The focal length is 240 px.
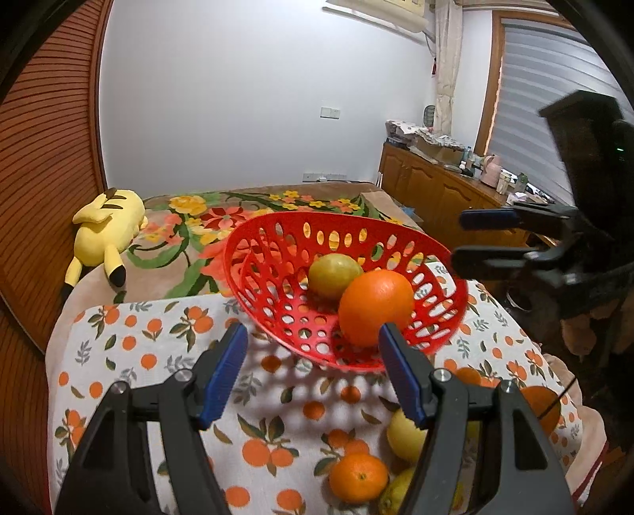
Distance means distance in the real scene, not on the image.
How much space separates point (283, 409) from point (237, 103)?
6.436ft

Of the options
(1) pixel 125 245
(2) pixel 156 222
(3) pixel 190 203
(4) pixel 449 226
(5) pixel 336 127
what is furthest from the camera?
(5) pixel 336 127

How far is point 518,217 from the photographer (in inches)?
5.92

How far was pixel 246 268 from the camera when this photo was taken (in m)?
0.245

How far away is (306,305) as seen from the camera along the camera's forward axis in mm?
309

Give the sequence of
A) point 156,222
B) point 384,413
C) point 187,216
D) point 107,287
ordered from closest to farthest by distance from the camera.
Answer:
point 384,413
point 107,287
point 156,222
point 187,216

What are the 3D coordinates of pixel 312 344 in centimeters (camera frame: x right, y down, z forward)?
(-0.3, 9.1, 26.4)

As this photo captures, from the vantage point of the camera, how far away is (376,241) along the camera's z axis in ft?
1.088

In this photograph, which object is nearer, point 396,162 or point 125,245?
point 125,245

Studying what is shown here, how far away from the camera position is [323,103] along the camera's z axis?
5.591 feet

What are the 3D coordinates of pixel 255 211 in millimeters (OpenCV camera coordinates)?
(-279, -242, 1096)

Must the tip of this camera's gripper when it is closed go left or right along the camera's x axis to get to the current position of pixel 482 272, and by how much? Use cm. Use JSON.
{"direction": "right", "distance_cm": 9.0}

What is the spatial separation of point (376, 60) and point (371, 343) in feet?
7.565

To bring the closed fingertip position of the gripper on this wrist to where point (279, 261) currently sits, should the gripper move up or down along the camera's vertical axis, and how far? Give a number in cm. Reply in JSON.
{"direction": "up", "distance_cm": 3.7}

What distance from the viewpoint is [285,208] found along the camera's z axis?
115.5 centimetres

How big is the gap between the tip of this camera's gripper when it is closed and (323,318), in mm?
170

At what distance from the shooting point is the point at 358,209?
1.244 m

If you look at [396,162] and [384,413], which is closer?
[384,413]

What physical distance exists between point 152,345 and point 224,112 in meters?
1.866

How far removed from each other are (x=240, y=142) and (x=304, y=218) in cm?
175.6

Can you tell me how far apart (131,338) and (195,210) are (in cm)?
96.1

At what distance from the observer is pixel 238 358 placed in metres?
0.101

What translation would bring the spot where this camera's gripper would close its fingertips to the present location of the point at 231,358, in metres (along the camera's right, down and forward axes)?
(-0.035, 0.005, -0.039)

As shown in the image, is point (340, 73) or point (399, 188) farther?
point (399, 188)

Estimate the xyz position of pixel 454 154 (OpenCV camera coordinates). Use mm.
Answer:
(1046, -822, 1485)

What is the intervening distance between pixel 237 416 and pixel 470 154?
2.103m

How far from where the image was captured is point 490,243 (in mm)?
1198
